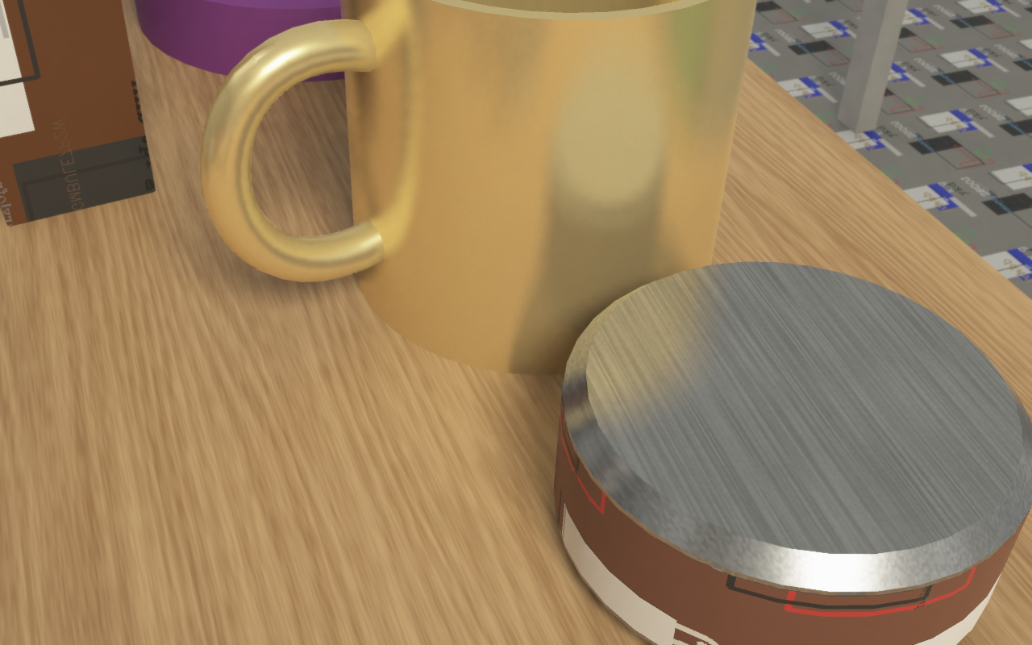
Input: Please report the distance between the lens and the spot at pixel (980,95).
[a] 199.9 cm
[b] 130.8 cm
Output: [a] 199.9 cm
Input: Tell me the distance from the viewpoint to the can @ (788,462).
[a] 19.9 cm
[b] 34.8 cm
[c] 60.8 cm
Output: [a] 19.9 cm
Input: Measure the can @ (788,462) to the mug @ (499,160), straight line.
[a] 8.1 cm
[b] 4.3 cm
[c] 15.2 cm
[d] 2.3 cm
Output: [a] 8.1 cm
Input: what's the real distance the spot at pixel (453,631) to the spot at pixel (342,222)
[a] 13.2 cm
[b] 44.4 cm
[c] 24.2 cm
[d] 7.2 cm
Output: [a] 13.2 cm
